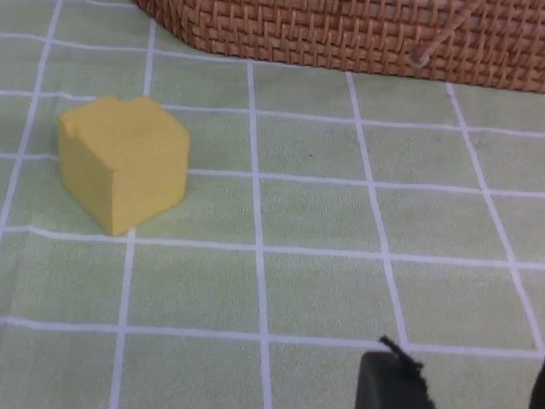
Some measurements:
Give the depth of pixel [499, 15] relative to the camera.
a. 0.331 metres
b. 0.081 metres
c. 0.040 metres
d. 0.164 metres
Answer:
a. 0.331 metres
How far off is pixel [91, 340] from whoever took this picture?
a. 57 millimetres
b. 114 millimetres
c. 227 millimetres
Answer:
c. 227 millimetres
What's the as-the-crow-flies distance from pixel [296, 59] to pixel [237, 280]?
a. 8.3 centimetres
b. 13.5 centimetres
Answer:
b. 13.5 centimetres
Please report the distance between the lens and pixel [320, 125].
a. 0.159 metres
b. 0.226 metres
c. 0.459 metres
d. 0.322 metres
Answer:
d. 0.322 metres
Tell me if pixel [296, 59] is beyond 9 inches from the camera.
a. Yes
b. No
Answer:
a. Yes
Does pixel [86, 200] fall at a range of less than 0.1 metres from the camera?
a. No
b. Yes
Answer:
a. No
